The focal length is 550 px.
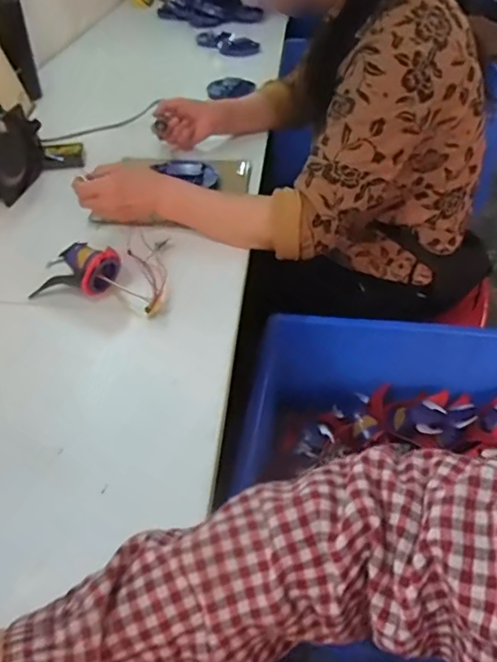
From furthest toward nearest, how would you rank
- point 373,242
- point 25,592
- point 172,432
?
1. point 373,242
2. point 172,432
3. point 25,592

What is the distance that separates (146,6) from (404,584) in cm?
195.3

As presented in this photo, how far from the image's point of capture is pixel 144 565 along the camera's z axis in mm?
310

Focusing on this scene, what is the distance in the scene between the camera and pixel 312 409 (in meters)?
0.92

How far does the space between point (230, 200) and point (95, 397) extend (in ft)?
1.03

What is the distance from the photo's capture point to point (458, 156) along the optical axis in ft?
2.53

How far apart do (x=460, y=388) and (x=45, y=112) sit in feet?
5.69

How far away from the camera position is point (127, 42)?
1.85m

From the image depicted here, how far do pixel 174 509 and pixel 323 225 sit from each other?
393 millimetres

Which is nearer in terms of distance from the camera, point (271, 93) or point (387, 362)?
point (387, 362)

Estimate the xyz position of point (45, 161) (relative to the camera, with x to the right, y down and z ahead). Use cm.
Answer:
(-34.2, -28.6, 91.8)

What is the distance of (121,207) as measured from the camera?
0.73 m

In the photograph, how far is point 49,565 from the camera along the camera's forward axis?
44.6 cm

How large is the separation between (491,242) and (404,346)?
1313 mm

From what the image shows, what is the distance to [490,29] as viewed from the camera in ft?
4.66

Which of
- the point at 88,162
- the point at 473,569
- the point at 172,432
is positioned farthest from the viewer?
the point at 88,162

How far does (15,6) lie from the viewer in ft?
3.44

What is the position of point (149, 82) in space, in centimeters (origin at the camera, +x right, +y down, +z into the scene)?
(-35.5, -89.5, 196.6)

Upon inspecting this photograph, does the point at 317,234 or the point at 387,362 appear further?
the point at 387,362

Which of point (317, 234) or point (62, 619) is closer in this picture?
point (62, 619)

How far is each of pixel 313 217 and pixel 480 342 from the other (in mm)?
338

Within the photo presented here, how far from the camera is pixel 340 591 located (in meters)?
0.29

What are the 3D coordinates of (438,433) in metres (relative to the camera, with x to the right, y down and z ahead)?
(0.283, 0.154, 0.819)
